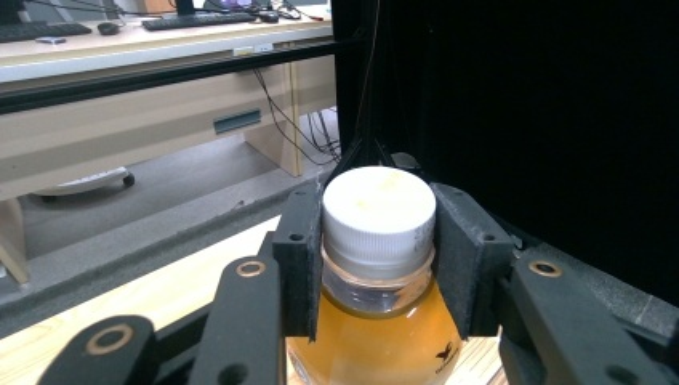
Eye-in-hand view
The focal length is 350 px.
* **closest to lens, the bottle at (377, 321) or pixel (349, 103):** The bottle at (377, 321).
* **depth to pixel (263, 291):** 0.061m.
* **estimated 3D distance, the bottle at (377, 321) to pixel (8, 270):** 1.585m.
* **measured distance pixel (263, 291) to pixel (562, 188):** 1.347m.
